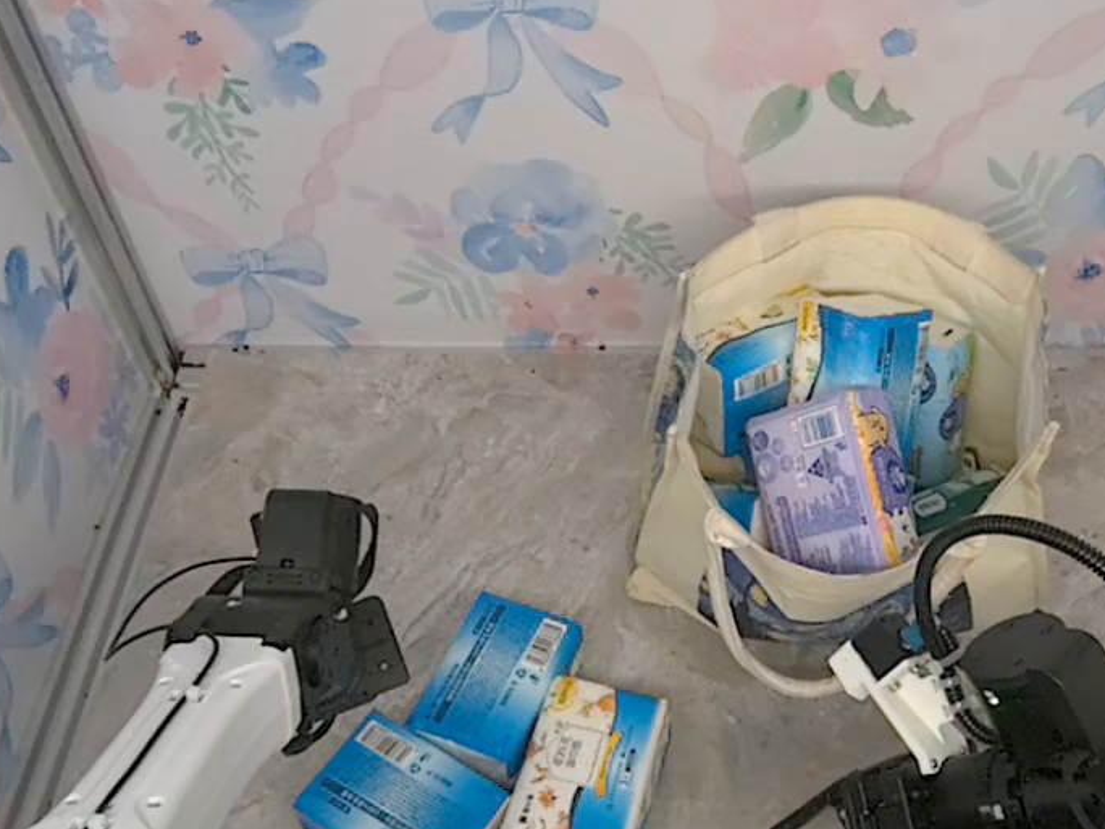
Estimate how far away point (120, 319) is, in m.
1.188
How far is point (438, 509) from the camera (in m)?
1.113
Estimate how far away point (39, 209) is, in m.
1.064
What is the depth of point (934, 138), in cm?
108.7
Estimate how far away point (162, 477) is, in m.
1.165
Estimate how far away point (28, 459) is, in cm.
103.7
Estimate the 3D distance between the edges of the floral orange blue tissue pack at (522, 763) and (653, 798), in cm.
9.9
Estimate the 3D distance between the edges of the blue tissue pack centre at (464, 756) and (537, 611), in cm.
12.5
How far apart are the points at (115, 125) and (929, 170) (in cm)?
72.8
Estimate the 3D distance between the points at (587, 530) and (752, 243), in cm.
31.6
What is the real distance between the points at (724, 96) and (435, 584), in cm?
49.7
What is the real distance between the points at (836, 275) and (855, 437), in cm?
22.8
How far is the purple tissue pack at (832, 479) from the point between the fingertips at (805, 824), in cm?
23.7
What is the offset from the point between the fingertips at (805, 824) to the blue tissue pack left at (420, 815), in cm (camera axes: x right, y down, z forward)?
-26.1, 2.2, 10.2
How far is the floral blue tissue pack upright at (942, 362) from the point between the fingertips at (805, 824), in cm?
39.0
